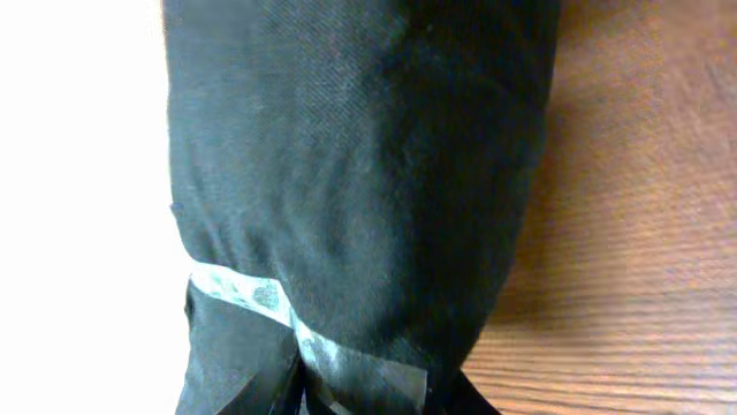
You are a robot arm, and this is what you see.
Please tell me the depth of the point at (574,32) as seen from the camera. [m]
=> 0.108 meters
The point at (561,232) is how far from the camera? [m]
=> 0.113 meters
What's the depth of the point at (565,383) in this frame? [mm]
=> 114 millimeters
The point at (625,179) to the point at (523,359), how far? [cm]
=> 6.4 centimeters
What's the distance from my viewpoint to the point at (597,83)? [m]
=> 0.106 meters
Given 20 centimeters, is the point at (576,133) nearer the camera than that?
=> Yes
